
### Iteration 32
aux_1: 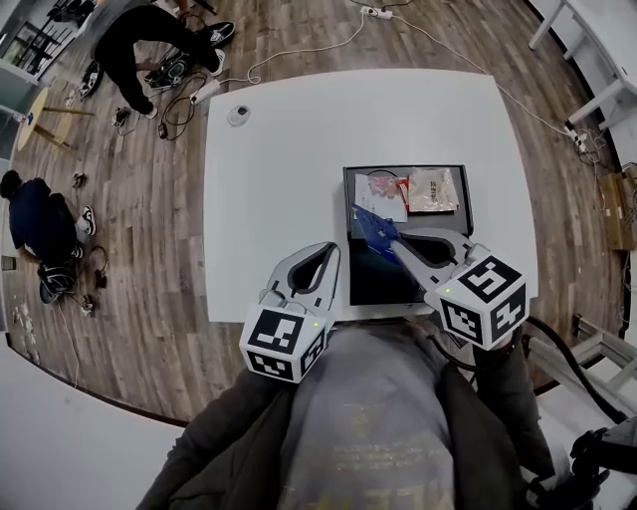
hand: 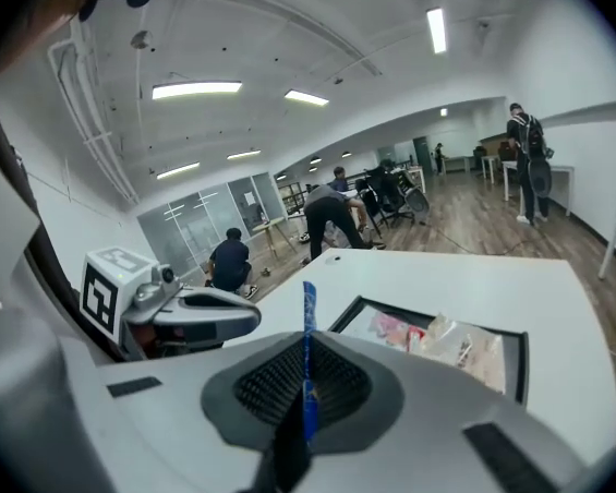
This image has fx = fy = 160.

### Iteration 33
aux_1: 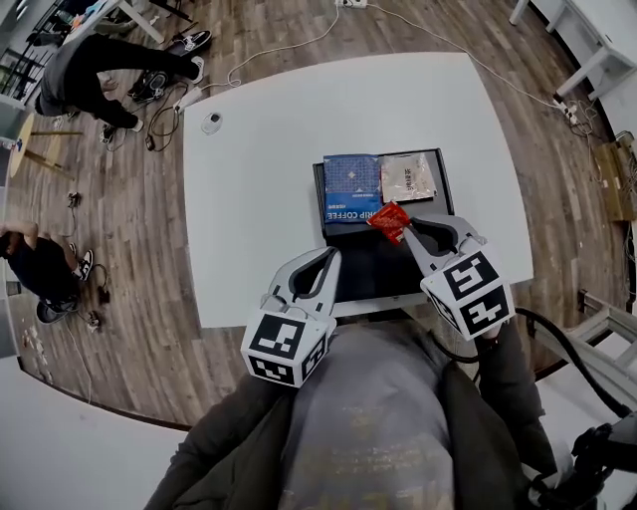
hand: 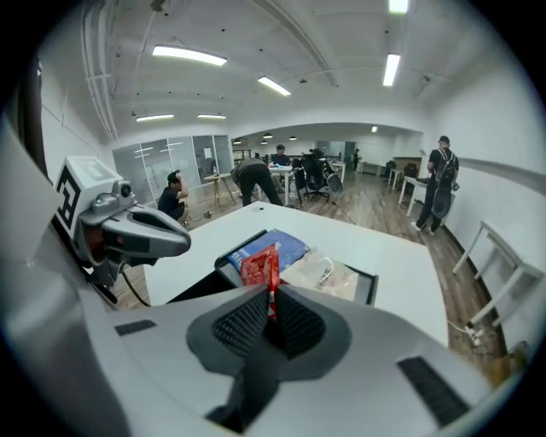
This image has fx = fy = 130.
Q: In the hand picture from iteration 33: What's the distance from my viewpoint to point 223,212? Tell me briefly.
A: 2.51 m from the camera.
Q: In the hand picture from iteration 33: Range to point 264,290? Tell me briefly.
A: The camera is 0.10 m from point 264,290.
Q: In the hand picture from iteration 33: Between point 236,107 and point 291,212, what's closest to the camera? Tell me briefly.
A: Point 291,212 is nearer the lens.
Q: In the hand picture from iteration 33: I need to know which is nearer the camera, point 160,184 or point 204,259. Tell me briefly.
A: Point 204,259 is closest.
